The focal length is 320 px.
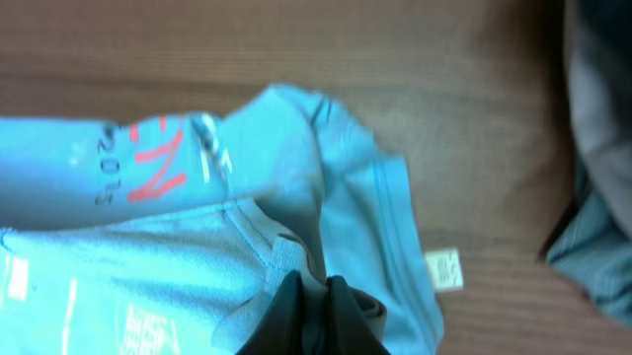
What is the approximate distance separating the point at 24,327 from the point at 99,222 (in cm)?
12.1

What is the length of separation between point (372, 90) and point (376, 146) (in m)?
0.04

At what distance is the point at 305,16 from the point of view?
248 mm

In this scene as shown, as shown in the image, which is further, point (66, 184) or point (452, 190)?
point (66, 184)

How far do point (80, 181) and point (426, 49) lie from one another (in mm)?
310

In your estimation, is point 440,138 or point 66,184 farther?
point 66,184

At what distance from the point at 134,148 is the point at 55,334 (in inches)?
7.10

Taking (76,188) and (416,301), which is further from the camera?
(76,188)

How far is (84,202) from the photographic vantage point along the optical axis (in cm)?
28.2

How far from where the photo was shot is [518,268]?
214mm

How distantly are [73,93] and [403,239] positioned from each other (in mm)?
311

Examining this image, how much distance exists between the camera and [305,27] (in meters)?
0.25

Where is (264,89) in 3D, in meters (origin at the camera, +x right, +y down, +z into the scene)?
(-0.039, -0.069, 0.253)

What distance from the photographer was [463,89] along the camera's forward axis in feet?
0.74

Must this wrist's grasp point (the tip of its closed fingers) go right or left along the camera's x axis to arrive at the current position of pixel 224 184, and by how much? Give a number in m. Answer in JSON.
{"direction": "left", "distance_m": 0.070}

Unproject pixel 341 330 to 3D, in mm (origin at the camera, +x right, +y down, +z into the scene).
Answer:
(5, 30, 62)

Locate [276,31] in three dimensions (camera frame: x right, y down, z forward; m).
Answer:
(-0.029, -0.115, 0.252)

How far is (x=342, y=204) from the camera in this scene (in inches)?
9.07

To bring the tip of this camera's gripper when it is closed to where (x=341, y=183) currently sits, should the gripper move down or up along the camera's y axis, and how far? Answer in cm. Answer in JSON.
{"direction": "up", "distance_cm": 2.9}

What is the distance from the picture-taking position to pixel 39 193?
11.41 inches

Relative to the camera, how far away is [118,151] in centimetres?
27.6

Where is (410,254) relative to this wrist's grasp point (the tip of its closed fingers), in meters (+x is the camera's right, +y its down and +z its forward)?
(0.069, 0.021, 0.130)

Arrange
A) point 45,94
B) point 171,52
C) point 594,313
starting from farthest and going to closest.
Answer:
point 45,94 > point 171,52 > point 594,313

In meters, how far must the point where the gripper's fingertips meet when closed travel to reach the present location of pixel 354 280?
0.14

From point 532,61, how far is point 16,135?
0.44m

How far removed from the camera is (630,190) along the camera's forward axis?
16.1 centimetres

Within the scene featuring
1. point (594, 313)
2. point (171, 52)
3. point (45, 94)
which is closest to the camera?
point (594, 313)
